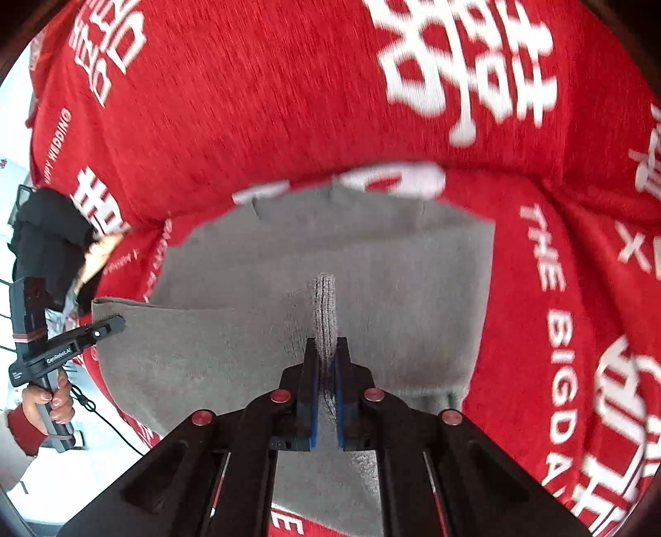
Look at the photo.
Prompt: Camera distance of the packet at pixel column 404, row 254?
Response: I can't find the packet in this picture.

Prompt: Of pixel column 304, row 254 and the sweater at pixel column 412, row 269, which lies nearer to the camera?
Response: The sweater at pixel column 412, row 269.

